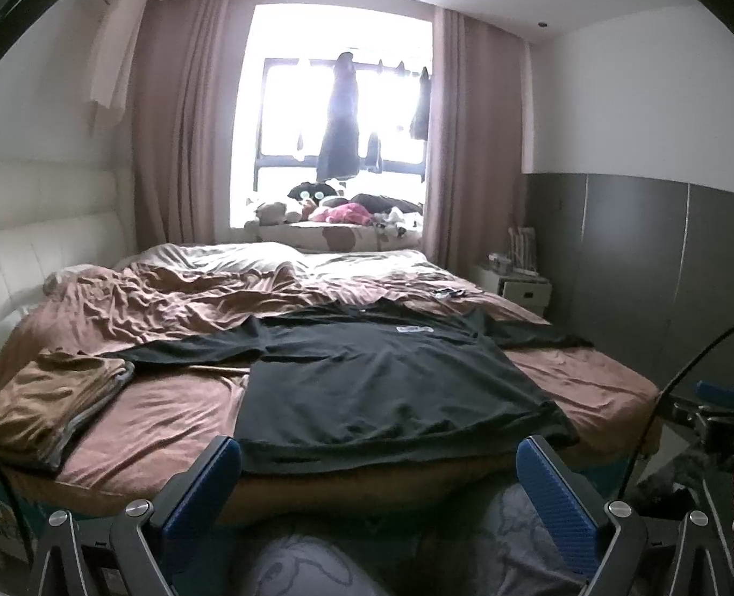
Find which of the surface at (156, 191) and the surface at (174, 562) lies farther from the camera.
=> the surface at (156, 191)
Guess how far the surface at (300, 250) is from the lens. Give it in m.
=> 2.00 m
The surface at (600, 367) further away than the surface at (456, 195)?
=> no
